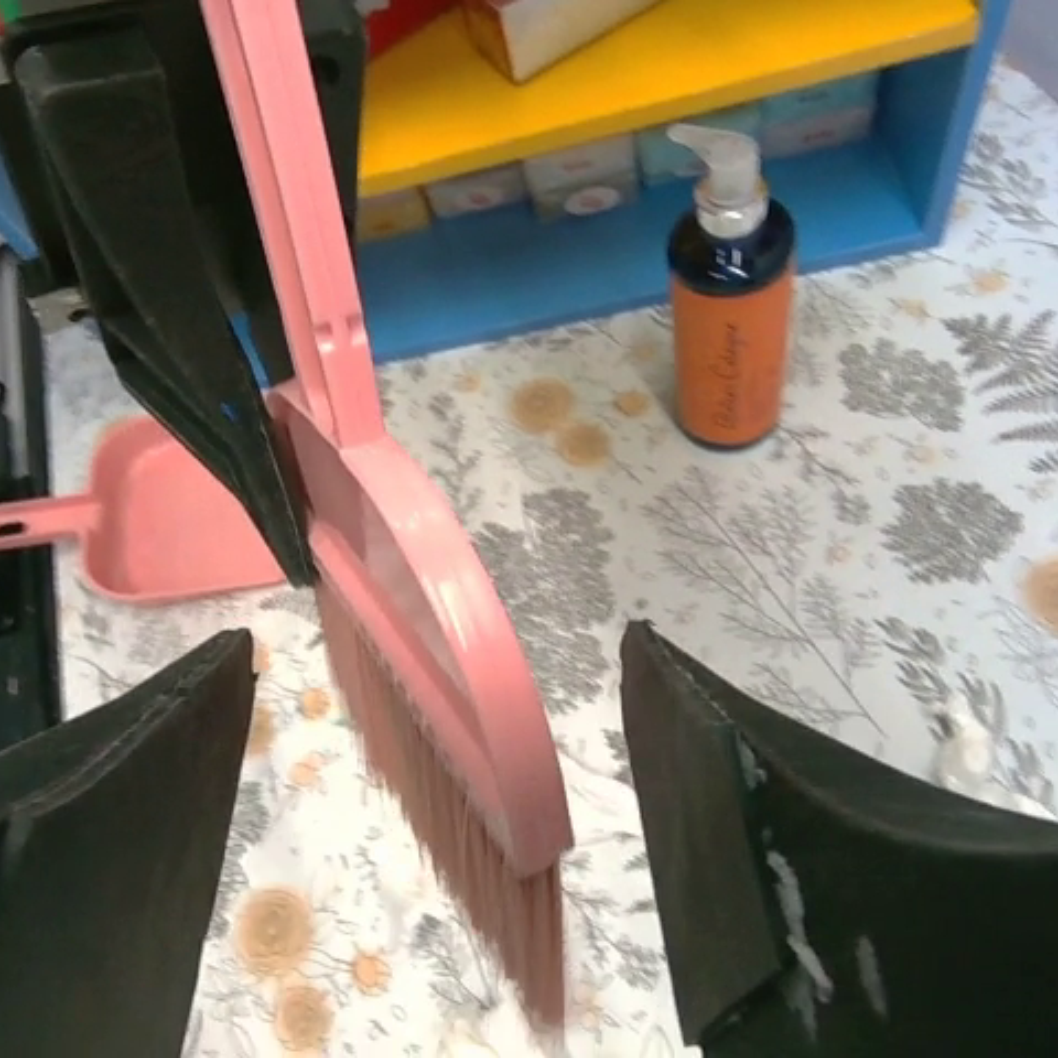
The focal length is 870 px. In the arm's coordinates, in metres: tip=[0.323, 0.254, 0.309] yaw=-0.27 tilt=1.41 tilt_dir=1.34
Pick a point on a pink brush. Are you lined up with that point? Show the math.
Pink brush: at (477, 803)
Going straight down, the gripper lands at: (438, 649)
Gap right in the image ≈ 0.005 m
Gap up in the image ≈ -0.025 m
Image right, in the arm's axes = (cos(yaw), sin(yaw)) = (cos(-0.27), sin(-0.27)) = (0.964, -0.267)
Image up, in the arm's axes = (-sin(yaw), cos(yaw)) = (0.267, 0.964)
Move = gap right × image right + gap up × image up = 0.005 × (0.964, -0.267) + (-0.025) × (0.267, 0.964) = (-0.002, -0.025) m
Target = tip + move = (0.323, 0.254) + (-0.002, -0.025) = (0.321, 0.229) m
Distance to move = √((-0.002)² + (-0.025)²) = 0.025 m
Lined up (within 0.02 m)? 0.025 ≥ 0.02, so no
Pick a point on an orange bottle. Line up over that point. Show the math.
Orange bottle: at (732, 247)
Going straight down, the gripper lands at: (438, 649)
Gap right in the image ≈ 0.089 m
Gap up in the image ≈ 0.232 m
Image right, in the arm's axes = (cos(yaw), sin(yaw)) = (cos(-0.27), sin(-0.27)) = (0.964, -0.267)
Image up, in the arm's axes = (-sin(yaw), cos(yaw)) = (0.267, 0.964)
Move = gap right × image right + gap up × image up = 0.089 × (0.964, -0.267) + 0.232 × (0.267, 0.964) = (0.148, 0.200) m
Target = tip + move = (0.323, 0.254) + (0.148, 0.200) = (0.471, 0.454) m
Distance to move = √(0.148² + 0.200²) = 0.249 m
Lined up already (within 0.02 m)? 0.249 ≥ 0.02, so no
